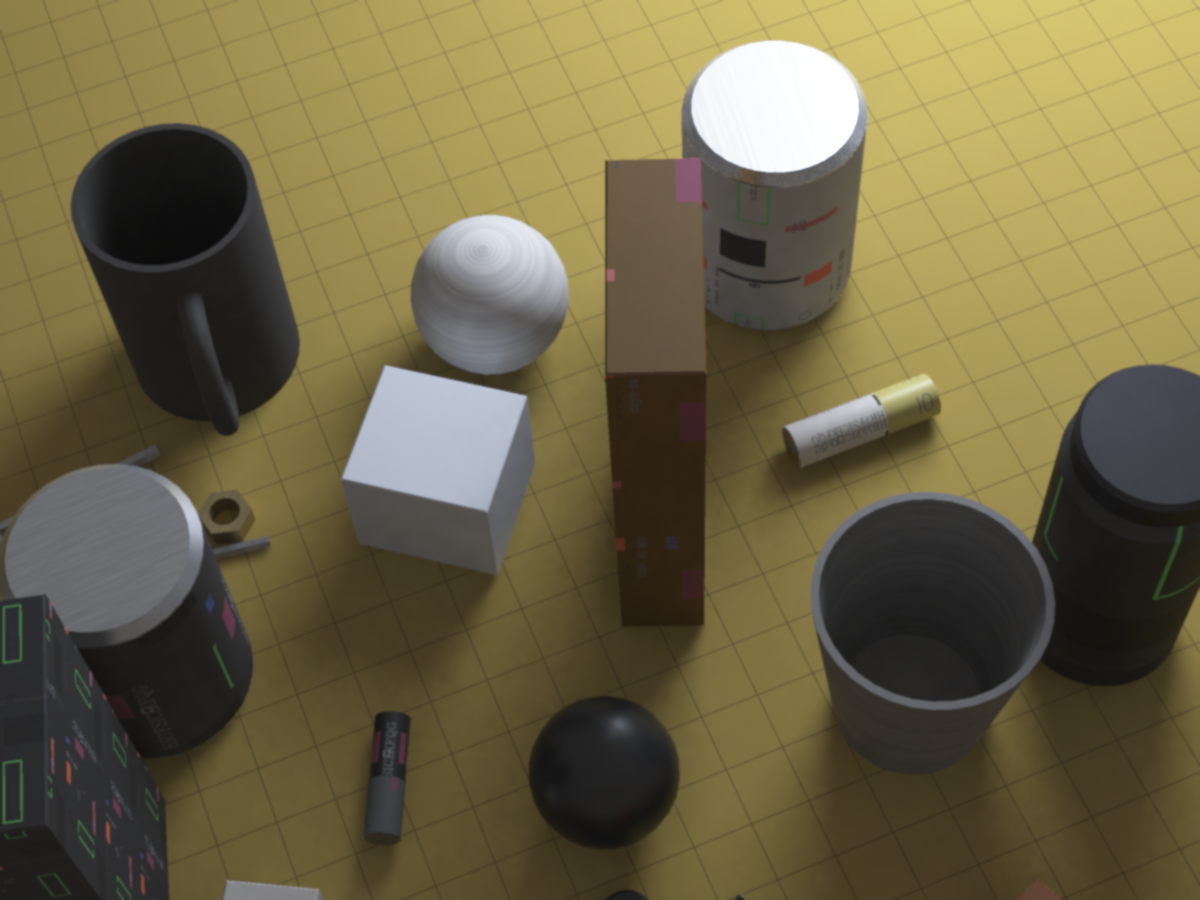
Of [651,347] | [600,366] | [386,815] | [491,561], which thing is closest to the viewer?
[651,347]

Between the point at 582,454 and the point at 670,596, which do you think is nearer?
the point at 670,596

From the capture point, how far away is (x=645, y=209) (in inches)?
29.07

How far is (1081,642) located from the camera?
2.675 feet

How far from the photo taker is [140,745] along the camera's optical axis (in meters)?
0.832

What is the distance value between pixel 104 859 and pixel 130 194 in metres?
0.297

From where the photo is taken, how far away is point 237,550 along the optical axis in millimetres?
889

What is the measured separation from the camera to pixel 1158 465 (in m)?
0.732

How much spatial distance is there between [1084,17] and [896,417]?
0.822ft

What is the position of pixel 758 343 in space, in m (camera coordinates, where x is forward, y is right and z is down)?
(0.935, 0.068, -0.046)

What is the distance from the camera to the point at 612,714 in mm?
792

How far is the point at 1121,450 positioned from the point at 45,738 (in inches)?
14.37

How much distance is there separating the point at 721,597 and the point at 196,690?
0.696 feet

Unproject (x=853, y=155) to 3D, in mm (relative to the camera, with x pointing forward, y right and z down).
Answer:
(854, 100, -116)

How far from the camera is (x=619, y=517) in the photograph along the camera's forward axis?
0.789 meters

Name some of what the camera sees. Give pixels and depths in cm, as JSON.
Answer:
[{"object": "block", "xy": [440, 469], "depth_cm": 84.7}]

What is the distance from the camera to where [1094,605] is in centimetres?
78.8

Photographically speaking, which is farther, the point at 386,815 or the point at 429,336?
the point at 429,336
